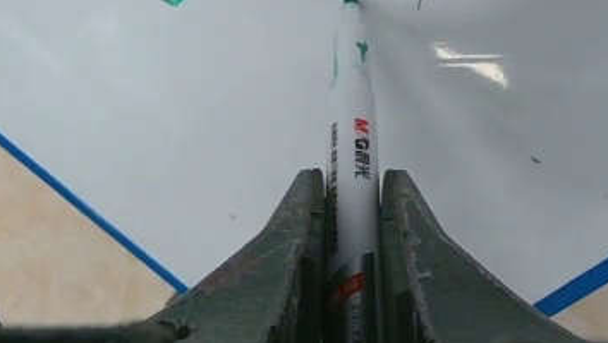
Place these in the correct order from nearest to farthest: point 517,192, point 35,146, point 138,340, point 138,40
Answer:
point 138,340
point 517,192
point 138,40
point 35,146

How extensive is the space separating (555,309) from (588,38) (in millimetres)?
87

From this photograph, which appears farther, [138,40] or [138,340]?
[138,40]

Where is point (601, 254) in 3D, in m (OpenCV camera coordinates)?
(0.078, 0.022, 0.191)

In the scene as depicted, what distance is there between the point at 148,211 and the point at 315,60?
0.359ft

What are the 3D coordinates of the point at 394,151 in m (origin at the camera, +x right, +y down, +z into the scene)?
(0.025, -0.006, 0.204)

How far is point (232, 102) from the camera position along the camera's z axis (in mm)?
224

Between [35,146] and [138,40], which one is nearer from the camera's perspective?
[138,40]

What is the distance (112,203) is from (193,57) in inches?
3.54

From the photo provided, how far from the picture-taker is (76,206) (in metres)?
0.302

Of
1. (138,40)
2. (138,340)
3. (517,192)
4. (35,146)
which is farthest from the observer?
(35,146)

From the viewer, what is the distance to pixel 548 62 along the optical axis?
0.166 meters

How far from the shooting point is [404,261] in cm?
9.6

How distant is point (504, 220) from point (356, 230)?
0.093 metres

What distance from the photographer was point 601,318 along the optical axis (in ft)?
1.070

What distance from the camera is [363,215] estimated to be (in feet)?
0.404

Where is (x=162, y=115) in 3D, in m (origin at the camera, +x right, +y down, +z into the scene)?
(-0.045, -0.018, 0.244)

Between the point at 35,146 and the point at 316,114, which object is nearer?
the point at 316,114

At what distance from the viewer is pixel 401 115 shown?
196mm

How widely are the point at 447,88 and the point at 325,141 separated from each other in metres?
0.046

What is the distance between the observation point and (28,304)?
0.341 metres

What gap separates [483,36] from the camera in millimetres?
170
